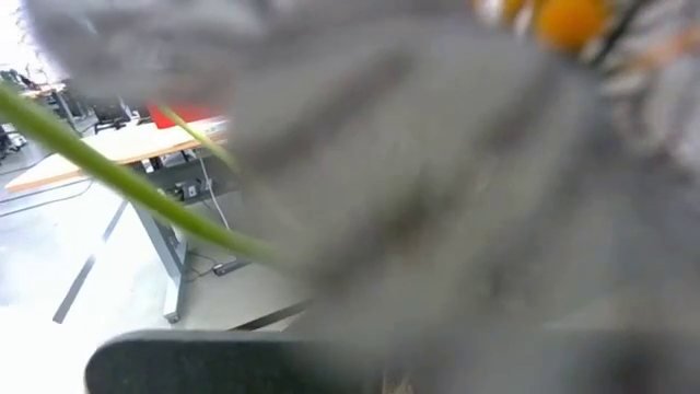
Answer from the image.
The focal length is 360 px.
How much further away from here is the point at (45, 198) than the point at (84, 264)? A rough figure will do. 1.4 meters.
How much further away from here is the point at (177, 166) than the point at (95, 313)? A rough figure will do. 0.5 meters.
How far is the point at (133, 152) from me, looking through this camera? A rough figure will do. 1.6 meters.
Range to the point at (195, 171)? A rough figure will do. 2.5 meters.
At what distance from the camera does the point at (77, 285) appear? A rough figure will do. 2.3 meters.
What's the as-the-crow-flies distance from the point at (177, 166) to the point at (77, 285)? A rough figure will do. 1.0 meters.
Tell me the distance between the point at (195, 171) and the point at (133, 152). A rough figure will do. 0.9 meters.
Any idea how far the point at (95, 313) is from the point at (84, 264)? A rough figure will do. 0.7 meters.
